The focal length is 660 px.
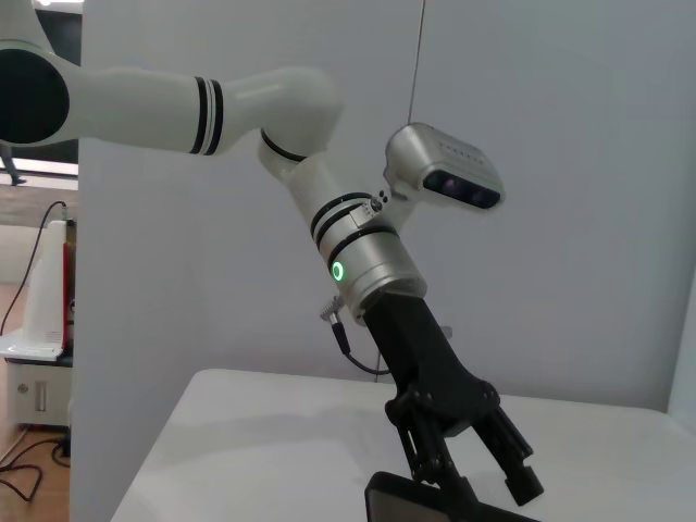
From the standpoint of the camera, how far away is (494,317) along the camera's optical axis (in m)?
0.844

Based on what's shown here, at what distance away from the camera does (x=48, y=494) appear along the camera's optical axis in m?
1.826

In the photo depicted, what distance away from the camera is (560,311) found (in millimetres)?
841

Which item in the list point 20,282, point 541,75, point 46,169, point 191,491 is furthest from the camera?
point 46,169

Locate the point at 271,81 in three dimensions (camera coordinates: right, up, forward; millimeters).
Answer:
(-66, 144, 520)

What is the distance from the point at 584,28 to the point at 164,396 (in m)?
0.684

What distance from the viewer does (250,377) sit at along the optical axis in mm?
805

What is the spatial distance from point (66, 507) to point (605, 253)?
1.595m

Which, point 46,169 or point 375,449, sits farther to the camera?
point 46,169

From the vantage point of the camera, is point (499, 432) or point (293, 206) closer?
point (499, 432)

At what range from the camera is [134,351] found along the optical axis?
0.848 m

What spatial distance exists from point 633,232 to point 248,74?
1.652ft

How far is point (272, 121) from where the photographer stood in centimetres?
52.8

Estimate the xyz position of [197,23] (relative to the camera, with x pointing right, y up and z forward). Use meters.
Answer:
(-0.179, 0.273, 0.754)

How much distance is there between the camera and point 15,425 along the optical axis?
2150 mm

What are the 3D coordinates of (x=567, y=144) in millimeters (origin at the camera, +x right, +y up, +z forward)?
(254, 144, 794)

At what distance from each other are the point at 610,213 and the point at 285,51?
1.434ft

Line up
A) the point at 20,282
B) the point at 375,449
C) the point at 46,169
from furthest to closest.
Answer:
the point at 46,169
the point at 20,282
the point at 375,449

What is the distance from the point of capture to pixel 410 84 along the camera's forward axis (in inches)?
30.50

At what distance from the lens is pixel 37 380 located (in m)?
2.080

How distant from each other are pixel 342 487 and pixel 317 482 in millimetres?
23

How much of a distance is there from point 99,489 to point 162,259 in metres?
0.337

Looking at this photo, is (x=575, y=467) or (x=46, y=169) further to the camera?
(x=46, y=169)
